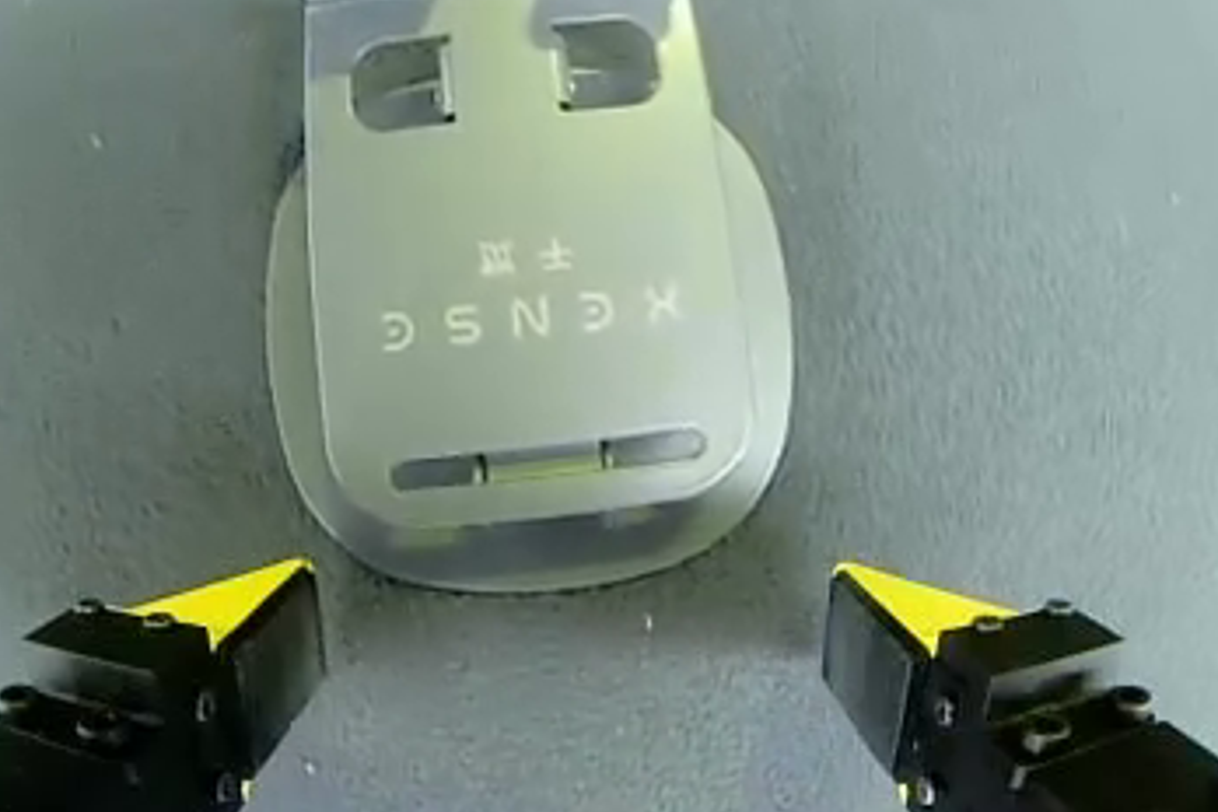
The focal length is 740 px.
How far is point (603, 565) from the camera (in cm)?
11.2
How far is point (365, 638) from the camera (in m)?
0.110
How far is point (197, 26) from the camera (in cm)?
11.8
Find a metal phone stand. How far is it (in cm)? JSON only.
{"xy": [526, 274], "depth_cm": 9.8}
